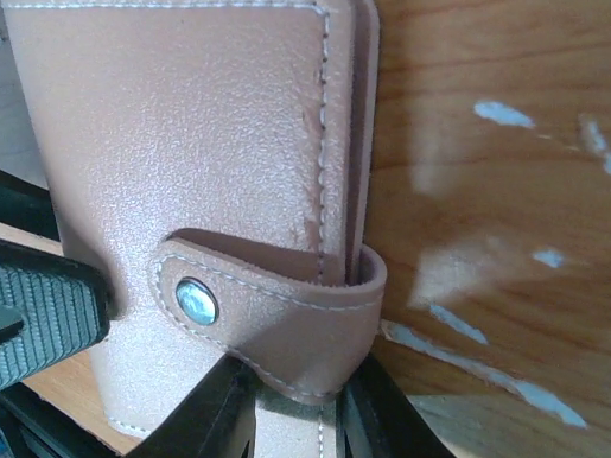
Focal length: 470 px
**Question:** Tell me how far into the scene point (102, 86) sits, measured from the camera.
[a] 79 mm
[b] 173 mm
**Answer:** a

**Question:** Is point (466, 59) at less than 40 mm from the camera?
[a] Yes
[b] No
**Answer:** b

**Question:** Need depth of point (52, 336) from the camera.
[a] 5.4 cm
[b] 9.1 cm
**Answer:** b

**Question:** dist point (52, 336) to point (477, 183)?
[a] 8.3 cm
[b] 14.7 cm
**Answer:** a

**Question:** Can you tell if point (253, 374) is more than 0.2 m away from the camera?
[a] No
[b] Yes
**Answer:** a

